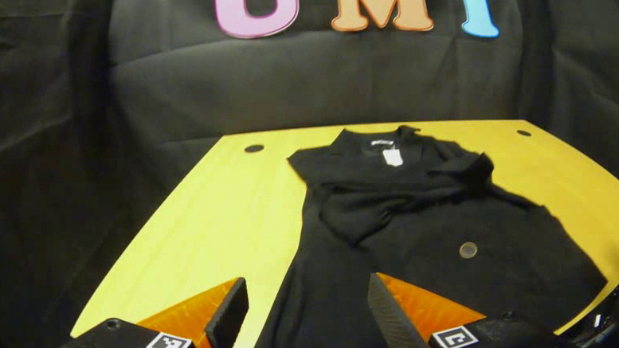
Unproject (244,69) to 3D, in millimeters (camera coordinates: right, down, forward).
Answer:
(-193, -356, 683)

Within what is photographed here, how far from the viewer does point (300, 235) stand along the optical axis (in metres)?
0.305

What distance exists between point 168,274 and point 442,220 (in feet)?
1.171

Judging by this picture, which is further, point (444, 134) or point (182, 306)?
point (444, 134)

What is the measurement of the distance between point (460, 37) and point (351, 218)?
75.6 centimetres

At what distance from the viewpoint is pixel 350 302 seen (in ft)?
0.692

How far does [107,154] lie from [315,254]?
2.541 feet

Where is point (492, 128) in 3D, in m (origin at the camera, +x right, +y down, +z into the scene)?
(0.582, -0.156, 0.634)

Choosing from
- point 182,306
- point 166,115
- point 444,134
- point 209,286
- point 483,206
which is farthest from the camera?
point 166,115

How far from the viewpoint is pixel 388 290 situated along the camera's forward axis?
0.115 metres

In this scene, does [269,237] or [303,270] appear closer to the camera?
[303,270]

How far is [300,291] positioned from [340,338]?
0.068m

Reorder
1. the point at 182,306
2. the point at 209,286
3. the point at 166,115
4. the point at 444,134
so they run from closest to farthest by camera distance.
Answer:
the point at 182,306
the point at 209,286
the point at 444,134
the point at 166,115

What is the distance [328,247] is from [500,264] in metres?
0.208

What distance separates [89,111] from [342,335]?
86.0 cm

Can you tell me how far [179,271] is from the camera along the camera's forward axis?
0.860 ft

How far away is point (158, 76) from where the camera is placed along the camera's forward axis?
0.664 metres

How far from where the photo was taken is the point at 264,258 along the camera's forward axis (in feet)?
0.932

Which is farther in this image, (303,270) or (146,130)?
(146,130)

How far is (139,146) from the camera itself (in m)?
0.771

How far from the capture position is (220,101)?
72.8 cm

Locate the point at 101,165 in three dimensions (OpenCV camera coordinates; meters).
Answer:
(-0.647, -0.025, 0.592)

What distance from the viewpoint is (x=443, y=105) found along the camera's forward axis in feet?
2.389
